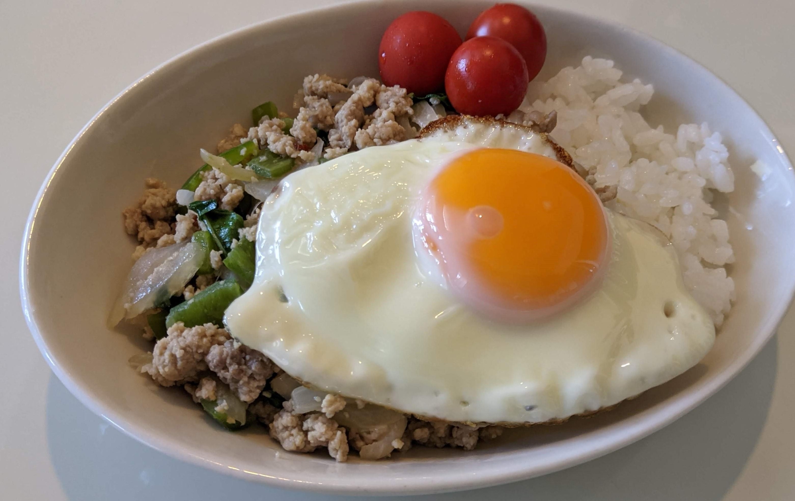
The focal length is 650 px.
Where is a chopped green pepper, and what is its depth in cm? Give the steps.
Location: (206, 305)
Edges: (166, 325), (240, 288)
Size in the image = √((240 − 166)² + (325 − 288)²) = 83 px
Physical size ≈ 2.0 cm
Depth = focal length × physical size ÷ size in the image = 650 × 2.0 ÷ 83 = 15.7 cm
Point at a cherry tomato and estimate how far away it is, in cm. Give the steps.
Location: (416, 51)
Edges: (396, 84), (439, 16)
Size in the image = √((439 − 396)² + (84 − 16)²) = 80 px
Physical size ≈ 2.4 cm
Depth = focal length × physical size ÷ size in the image = 650 × 2.4 ÷ 80 = 19.5 cm
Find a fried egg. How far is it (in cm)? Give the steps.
Location: (467, 285)
Edges: (256, 257), (710, 320)
Size in the image = √((710 − 256)² + (320 − 257)²) = 458 px
Physical size ≈ 10.5 cm
Depth = focal length × physical size ÷ size in the image = 650 × 10.5 ÷ 458 = 14.9 cm
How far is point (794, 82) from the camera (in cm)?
23.0
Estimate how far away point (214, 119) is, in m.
0.20
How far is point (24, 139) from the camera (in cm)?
21.5
